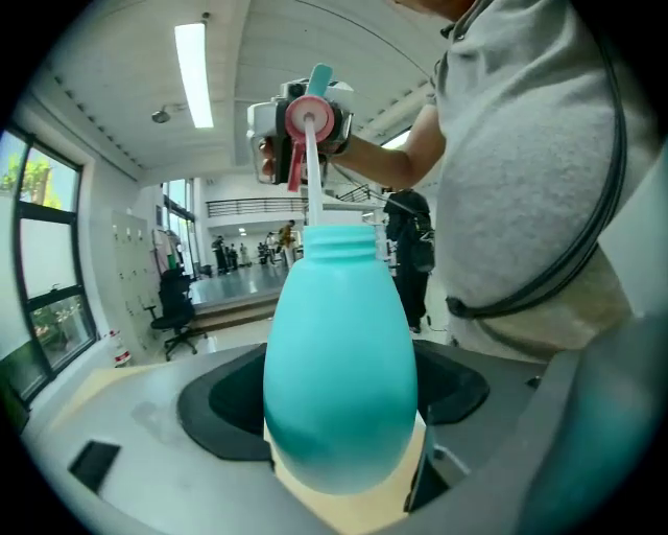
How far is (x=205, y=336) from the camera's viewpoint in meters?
1.853

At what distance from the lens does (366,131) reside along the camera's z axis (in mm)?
2051

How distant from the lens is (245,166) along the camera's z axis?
7.913ft

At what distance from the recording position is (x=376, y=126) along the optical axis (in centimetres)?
190.3

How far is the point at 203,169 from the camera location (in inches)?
79.01

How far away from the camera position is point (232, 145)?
1.748 m

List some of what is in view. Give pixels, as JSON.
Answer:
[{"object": "bottle", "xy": [339, 366]}]

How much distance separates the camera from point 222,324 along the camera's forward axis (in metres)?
2.155
